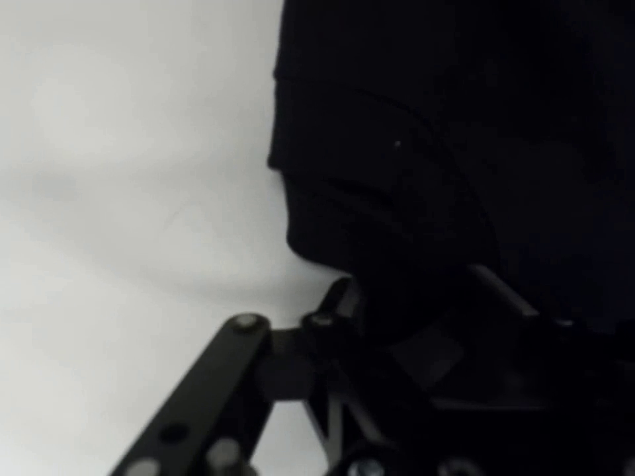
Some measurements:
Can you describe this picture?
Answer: A dark piece of fabric lies on a pale surface, with a dark mechanical gripper reaching in at the bottom.
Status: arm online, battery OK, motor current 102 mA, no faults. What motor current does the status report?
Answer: The reported motor current is 102 mA.
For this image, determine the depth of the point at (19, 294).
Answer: 16.1 centimetres.
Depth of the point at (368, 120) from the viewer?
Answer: 14.9 centimetres.
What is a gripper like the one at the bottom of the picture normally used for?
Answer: It is normally used for grasping and moving objects.
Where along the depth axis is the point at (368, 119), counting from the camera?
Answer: 14.9 centimetres.
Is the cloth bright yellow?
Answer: No, it's black.
